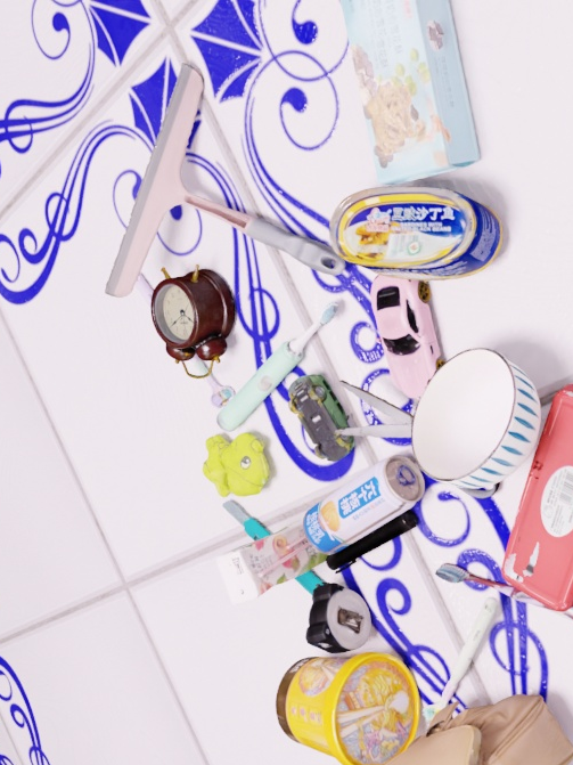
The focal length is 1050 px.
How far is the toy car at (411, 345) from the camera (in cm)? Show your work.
Endpoints: (394, 277), (417, 400)
Real span ≈ 11.3 cm
Span in pixels = √((417 - 394)² + (400 - 277)²) = 125 px
Depth = focal length × real span / span in pixels = 1050 × 11.3 / 125 = 94.9 cm
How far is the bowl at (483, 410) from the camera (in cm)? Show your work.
Endpoints: (475, 348), (475, 490)
Real span ≈ 11.9 cm
Span in pixels = 490 - 348 = 142 px
Depth = focal length × real span / span in pixels = 1050 × 11.9 / 142 = 88.0 cm
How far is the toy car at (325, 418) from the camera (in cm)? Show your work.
Endpoints: (299, 376), (344, 457)
Real span ≈ 9.2 cm
Span in pixels = √((344 - 299)² + (457 - 376)²) = 93 px
Depth = focal length × real span / span in pixels = 1050 × 9.2 / 93 = 103.9 cm
